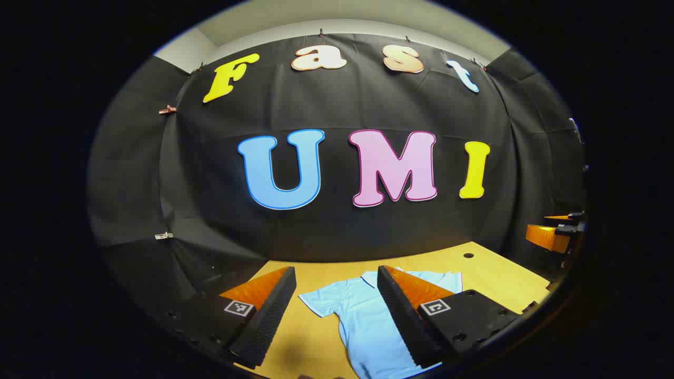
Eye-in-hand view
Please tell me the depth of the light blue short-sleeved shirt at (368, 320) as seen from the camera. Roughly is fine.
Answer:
around 335mm
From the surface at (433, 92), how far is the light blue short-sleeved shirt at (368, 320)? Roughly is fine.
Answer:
around 977mm
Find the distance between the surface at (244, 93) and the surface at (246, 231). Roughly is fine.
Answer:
around 661mm
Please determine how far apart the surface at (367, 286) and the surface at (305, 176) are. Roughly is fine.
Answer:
around 491mm
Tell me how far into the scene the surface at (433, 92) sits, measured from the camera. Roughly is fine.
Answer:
around 534mm
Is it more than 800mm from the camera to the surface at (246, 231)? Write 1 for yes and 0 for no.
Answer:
0
